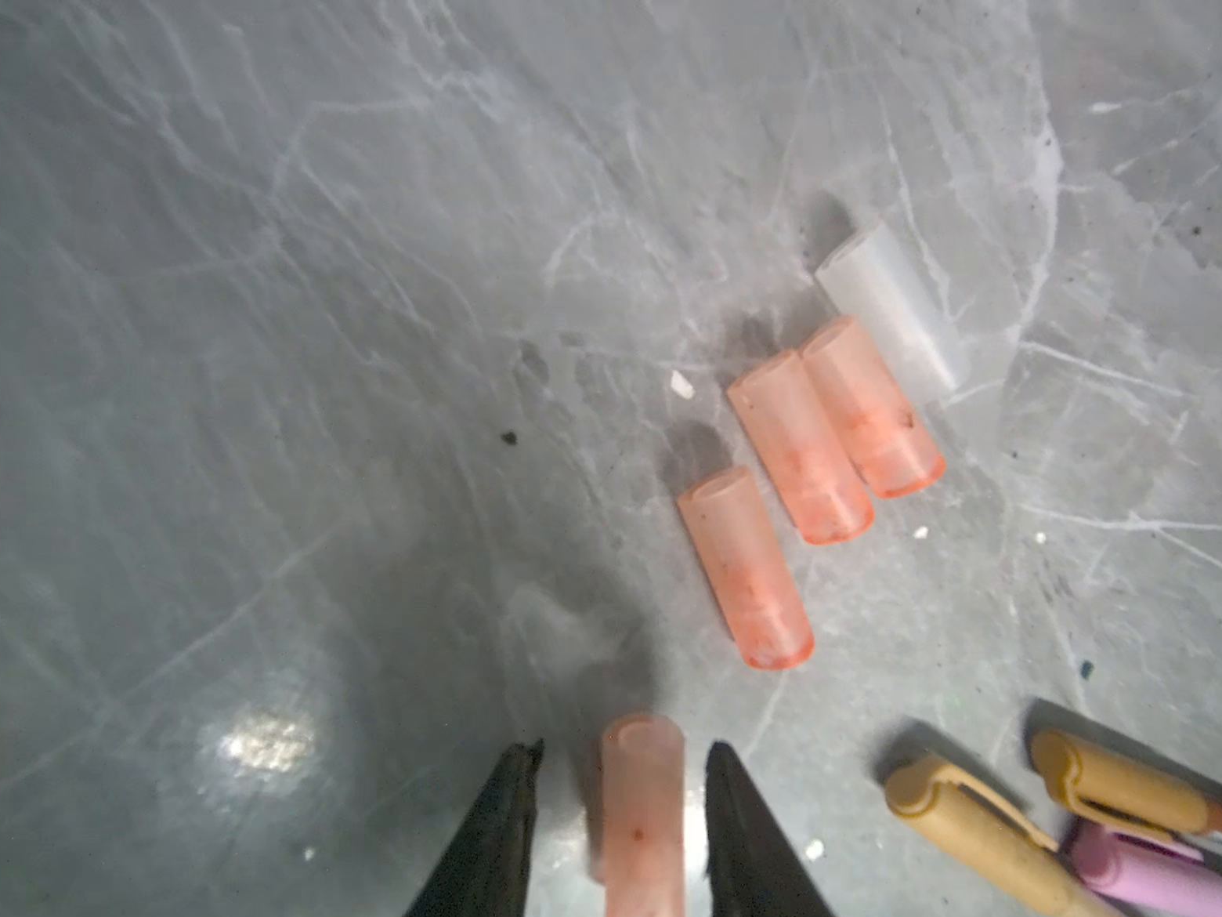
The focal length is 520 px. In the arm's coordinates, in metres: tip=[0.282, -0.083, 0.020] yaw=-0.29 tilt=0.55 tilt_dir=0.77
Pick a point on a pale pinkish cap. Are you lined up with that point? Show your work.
Pale pinkish cap: pixel (880, 425)
Spot straight below the gripper: (611, 768)
Gap right in the image ~ 0.055 m
Gap up in the image ~ 0.061 m
Image right, in the arm's axes = (cos(yaw), sin(yaw)) = (cos(-0.29), sin(-0.29)) = (0.958, -0.286)
Image up, in the arm's axes = (-sin(yaw), cos(yaw)) = (0.286, 0.958)
Move = gap right * image right + gap up * image up = 0.055 * (0.958, -0.286) + 0.061 * (0.286, 0.958) = (0.070, 0.043) m
New position = tip + move = (0.282, -0.083) + (0.070, 0.043) = (0.352, -0.040) m
Length of the move = sqrt(0.070**2 + 0.043**2) = 0.082 m
Lined up (within 0.02 m)? 0.082 >= 0.02, so no
